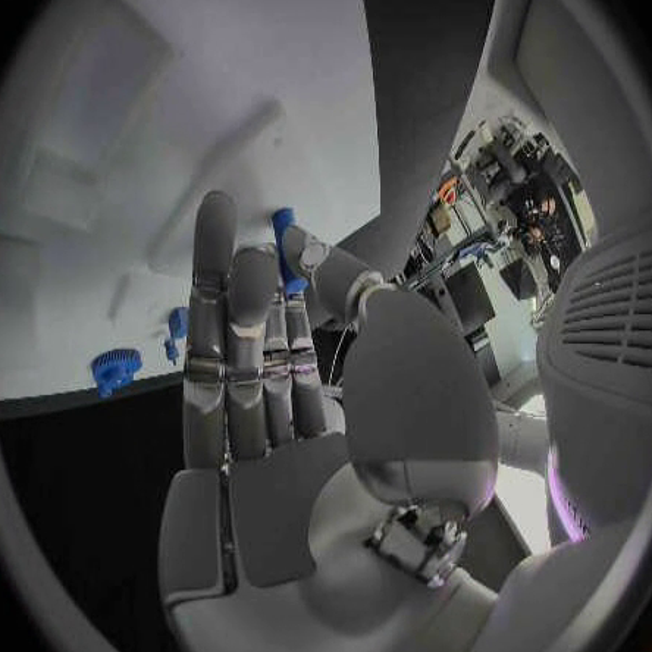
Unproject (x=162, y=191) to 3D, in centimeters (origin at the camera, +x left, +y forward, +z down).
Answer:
(8.2, 6.9, -5.3)

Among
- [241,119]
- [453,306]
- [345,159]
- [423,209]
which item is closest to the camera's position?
[241,119]

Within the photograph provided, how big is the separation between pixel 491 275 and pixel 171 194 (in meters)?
3.656

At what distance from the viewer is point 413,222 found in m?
0.291

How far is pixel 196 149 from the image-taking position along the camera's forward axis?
64mm

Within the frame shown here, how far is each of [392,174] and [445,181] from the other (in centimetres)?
104.9

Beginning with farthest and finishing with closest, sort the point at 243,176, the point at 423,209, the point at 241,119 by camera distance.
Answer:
1. the point at 423,209
2. the point at 243,176
3. the point at 241,119

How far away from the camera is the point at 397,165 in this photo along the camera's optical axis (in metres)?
0.152

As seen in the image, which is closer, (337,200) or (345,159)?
(345,159)

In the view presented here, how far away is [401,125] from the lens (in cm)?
11.2

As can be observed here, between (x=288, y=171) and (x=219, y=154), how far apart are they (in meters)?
0.044

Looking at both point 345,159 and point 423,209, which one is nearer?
point 345,159

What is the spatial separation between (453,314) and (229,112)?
3.950ft

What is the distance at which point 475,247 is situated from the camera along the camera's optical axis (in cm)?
91.0

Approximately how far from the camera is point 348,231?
0.214 meters

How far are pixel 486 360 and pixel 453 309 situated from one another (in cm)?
259.9

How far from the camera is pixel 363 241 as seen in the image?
0.879 ft

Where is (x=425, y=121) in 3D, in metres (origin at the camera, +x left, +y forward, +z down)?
(-0.079, 0.113, -0.130)

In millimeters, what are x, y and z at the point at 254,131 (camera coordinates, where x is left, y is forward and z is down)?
(34, 73, -74)

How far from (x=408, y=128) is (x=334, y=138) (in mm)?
70

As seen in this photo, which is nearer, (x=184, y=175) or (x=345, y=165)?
(x=184, y=175)

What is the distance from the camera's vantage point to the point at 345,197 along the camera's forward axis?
157 mm

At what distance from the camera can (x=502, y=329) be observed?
8.119 feet
